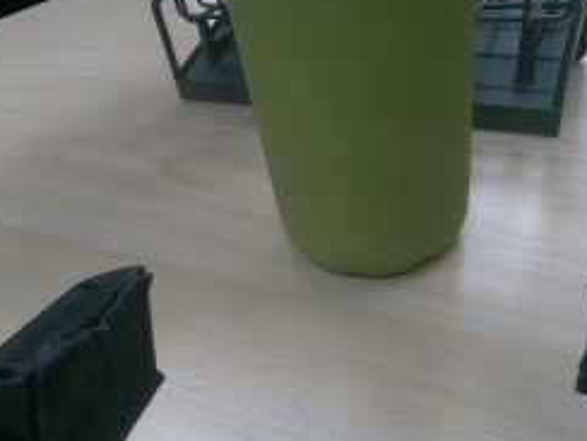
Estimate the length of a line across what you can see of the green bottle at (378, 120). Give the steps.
Real span ≈ 6.8 cm
Edges: (256, 120), (470, 120)
Span in pixels = 470 - 256 = 214 px
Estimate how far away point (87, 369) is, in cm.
6.9
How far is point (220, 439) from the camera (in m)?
0.145
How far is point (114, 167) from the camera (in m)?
0.277
